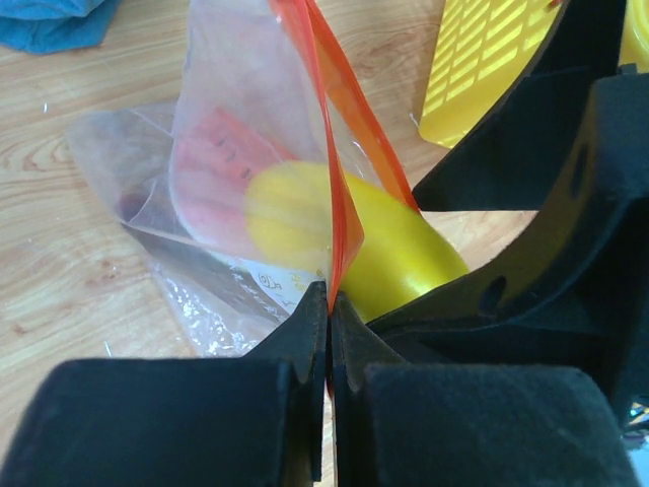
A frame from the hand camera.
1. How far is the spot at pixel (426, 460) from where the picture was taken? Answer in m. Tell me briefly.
In camera coordinates, the spot at pixel (426, 460) has a depth of 0.030 m.
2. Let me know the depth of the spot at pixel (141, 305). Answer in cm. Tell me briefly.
The camera is separated from the spot at pixel (141, 305) by 32.3 cm.
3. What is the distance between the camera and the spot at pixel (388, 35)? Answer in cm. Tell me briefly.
The range from the camera to the spot at pixel (388, 35) is 38.3 cm.
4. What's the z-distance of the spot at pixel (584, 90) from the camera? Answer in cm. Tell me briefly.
Relative to the camera, the spot at pixel (584, 90) sits at a depth of 13.0 cm.
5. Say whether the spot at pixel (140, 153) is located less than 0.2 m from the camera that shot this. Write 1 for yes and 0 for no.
0
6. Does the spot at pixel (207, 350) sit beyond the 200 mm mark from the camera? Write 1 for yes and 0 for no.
1
